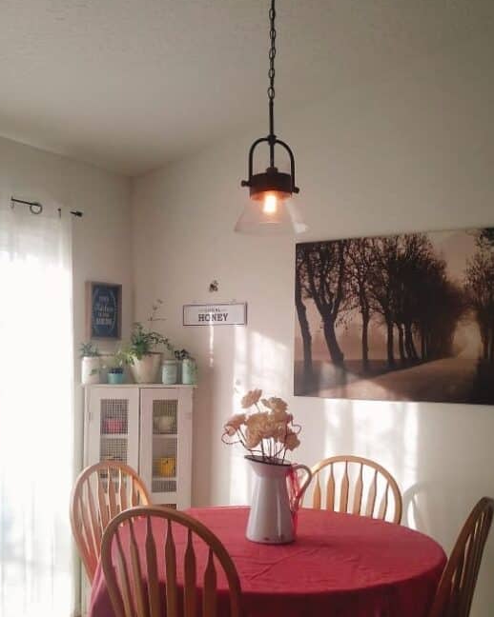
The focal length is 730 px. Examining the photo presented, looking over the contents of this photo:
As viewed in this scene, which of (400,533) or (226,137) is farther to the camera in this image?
(226,137)

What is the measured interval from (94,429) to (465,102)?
7.87 ft

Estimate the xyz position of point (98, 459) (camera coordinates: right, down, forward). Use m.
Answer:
(-0.77, 0.78, 3.73)

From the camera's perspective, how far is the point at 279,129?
12.8 ft

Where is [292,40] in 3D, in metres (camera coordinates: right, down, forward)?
(0.19, -1.12, 3.16)

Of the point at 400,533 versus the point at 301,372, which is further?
the point at 301,372

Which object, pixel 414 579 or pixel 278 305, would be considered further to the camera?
pixel 278 305

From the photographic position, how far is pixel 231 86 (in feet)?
11.4

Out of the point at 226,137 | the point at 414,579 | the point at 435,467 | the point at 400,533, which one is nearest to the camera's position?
the point at 414,579

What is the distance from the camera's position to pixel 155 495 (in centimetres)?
379

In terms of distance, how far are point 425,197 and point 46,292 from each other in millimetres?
1909

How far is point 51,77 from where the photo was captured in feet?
10.3

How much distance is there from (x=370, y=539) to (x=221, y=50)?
6.75 feet

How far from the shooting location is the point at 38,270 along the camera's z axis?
3.66 metres

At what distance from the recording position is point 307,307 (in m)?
3.75

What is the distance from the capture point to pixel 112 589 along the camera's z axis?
2.09 metres

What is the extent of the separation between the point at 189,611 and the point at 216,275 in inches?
93.7

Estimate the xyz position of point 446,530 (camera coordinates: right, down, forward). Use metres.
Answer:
(0.92, 1.03, 3.34)

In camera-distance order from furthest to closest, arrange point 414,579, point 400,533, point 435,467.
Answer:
1. point 435,467
2. point 400,533
3. point 414,579

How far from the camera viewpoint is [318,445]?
3.69 m

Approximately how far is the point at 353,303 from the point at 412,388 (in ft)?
1.67

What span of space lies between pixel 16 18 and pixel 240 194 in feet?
5.41

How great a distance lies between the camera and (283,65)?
11.1 ft
